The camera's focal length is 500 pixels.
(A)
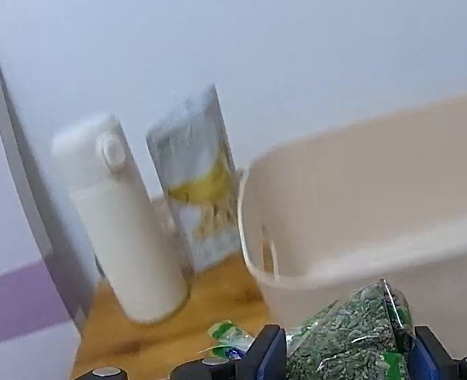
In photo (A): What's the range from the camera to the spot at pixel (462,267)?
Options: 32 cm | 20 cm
20 cm
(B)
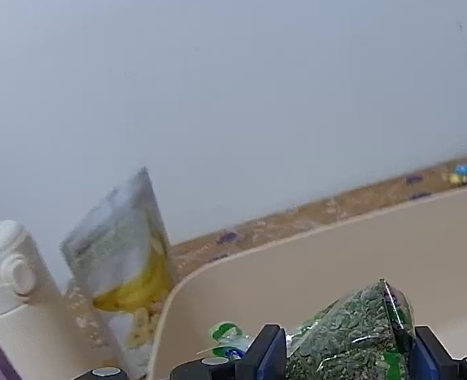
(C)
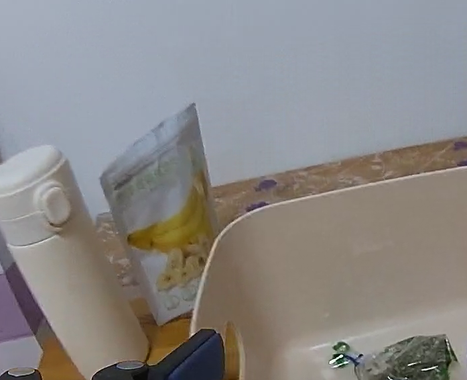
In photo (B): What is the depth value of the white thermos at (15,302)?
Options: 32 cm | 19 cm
32 cm
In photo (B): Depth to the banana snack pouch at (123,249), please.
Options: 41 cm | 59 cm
41 cm
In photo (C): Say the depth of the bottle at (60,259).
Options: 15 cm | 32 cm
32 cm
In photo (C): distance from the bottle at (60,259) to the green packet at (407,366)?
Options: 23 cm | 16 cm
23 cm
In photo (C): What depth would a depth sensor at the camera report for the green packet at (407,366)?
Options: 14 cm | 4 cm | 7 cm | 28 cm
28 cm
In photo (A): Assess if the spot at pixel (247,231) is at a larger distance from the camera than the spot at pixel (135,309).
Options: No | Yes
No
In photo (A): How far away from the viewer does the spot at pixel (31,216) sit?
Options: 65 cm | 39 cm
65 cm
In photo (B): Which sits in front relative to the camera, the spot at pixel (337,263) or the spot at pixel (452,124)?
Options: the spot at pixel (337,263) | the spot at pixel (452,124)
the spot at pixel (337,263)
